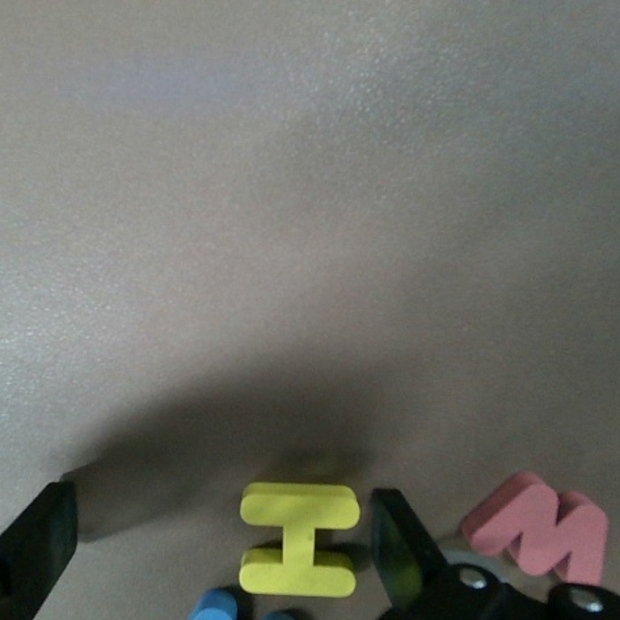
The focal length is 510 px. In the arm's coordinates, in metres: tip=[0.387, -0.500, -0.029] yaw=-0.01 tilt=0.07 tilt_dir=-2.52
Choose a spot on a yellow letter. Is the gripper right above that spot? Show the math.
Yellow letter: pixel (299, 555)
Where the gripper would land: (225, 512)
Offset right in the image ≈ 0.024 m
Offset up in the image ≈ 0.002 m
Image right, in the arm's axes = (cos(yaw), sin(yaw)) = (cos(-0.01), sin(-0.01)) = (1.000, -0.010)
Image up, in the arm's axes = (-sin(yaw), cos(yaw)) = (0.010, 1.000)
Move = offset right · image right + offset up · image up = 0.024 · (1.000, -0.010) + 0.002 · (0.010, 1.000) = (0.024, 0.002) m
Target = tip + move = (0.387, -0.500) + (0.024, 0.002) = (0.411, -0.498) m
Distance to move = √(0.024² + 0.002²) = 0.024 m
Lined up (within 0.02 m)? 0.024 ≥ 0.02, so no
